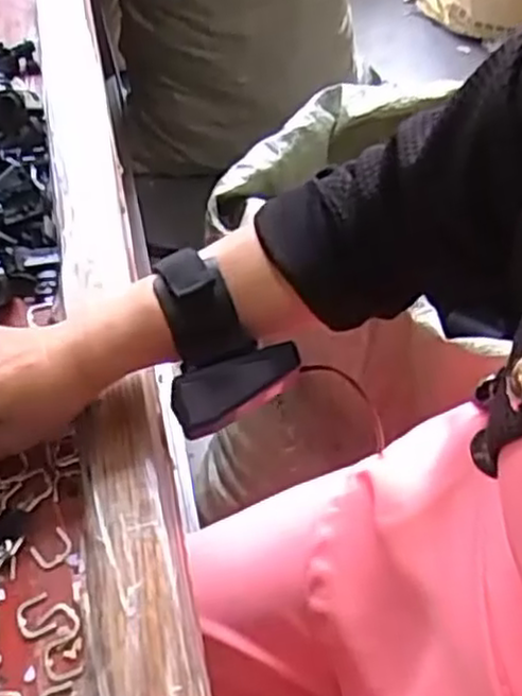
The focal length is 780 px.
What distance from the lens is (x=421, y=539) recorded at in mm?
406

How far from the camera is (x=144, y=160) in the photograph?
152.4 cm

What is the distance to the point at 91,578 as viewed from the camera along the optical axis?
37.9 cm

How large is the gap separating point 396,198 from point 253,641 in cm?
28.3

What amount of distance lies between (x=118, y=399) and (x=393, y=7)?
5.180 ft

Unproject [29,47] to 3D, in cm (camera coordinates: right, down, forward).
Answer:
(-19.7, -25.3, 64.4)

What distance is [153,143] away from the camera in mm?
1515

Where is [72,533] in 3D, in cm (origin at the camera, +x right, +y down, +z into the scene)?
(-9.9, 9.6, 40.3)

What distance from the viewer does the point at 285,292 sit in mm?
410

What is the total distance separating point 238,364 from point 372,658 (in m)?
0.19

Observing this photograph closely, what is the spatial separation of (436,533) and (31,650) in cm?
20.5

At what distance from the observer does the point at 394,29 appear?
5.530 ft

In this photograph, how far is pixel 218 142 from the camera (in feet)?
4.66

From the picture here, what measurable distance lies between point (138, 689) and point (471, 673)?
14.3 centimetres

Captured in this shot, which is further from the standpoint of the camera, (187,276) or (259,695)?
(259,695)

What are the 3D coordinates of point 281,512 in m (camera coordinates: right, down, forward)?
(0.012, 0.111, 0.530)

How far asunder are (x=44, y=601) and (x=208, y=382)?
0.445 ft

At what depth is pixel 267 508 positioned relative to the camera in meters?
0.54

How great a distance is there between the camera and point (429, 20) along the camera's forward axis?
1.75m
